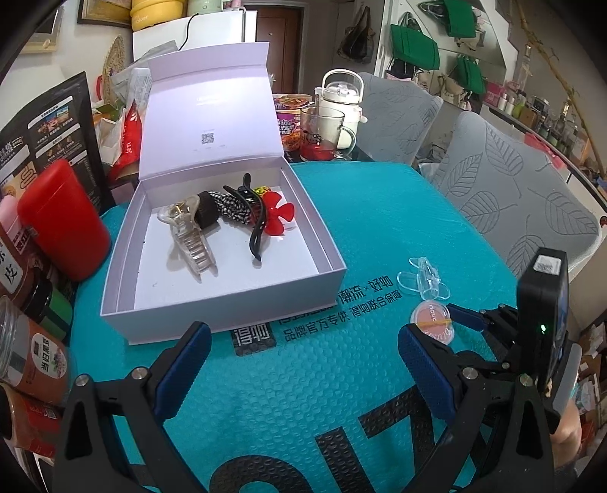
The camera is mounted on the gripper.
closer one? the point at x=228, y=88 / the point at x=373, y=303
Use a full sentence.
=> Comparing the point at x=228, y=88 and the point at x=373, y=303, the smaller distance from the camera belongs to the point at x=373, y=303.
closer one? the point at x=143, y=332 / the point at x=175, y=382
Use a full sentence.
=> Comparing the point at x=143, y=332 and the point at x=175, y=382, the smaller distance from the camera belongs to the point at x=175, y=382.
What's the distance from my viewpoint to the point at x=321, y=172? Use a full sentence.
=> From where the picture was taken, the point at x=321, y=172 is about 39.4 centimeters away.
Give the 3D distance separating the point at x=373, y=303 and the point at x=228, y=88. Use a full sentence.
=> Going straight from the point at x=373, y=303 to the point at x=228, y=88 covers 39.8 centimeters.
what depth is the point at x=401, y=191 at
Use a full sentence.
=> Relative to the camera, the point at x=401, y=191 sits at a depth of 37.7 centimeters.
